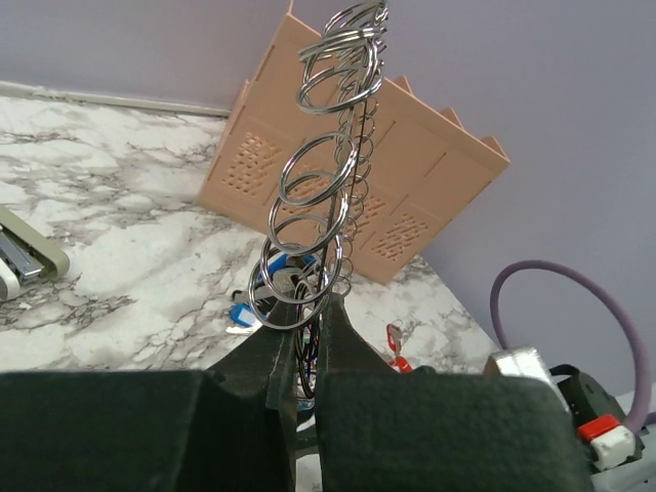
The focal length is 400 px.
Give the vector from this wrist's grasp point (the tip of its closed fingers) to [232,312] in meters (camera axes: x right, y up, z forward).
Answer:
(-0.107, -0.051, 0.312)

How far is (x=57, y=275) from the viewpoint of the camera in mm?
370

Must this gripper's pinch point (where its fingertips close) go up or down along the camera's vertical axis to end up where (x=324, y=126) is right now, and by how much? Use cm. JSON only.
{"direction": "up", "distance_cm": 16.7}

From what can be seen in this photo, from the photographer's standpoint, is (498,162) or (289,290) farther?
(498,162)

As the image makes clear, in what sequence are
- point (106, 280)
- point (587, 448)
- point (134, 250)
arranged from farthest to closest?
1. point (134, 250)
2. point (106, 280)
3. point (587, 448)

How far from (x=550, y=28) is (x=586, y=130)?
17.6 centimetres

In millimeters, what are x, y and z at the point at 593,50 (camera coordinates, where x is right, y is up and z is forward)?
(402, 307, 608)

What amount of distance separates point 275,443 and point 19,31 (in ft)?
2.096

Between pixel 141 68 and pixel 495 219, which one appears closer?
pixel 141 68

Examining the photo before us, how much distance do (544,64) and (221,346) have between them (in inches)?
26.00

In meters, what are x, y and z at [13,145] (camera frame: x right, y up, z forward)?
(-0.363, 0.121, 0.453)

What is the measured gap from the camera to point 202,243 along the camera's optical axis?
51.3cm

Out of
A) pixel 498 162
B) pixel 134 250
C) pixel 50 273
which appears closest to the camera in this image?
pixel 50 273

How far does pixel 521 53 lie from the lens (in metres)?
0.672

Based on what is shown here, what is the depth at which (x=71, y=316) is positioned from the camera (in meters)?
0.367

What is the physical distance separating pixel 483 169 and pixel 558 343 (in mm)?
381

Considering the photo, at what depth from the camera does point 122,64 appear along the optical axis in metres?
0.595

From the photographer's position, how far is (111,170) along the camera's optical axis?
50.8 centimetres

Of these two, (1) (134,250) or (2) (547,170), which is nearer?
(1) (134,250)

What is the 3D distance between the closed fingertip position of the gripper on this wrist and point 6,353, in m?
0.314

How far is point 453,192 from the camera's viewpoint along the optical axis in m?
0.542

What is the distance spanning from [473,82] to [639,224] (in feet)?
1.189

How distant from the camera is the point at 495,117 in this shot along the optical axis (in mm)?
714

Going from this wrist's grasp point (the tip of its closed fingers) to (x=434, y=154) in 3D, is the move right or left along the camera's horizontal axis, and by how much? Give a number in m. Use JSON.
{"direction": "right", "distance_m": 0.136}

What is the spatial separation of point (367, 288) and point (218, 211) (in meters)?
0.256

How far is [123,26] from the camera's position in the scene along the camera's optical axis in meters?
0.552

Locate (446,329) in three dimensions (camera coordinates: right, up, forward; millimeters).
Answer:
(198, -135, 690)
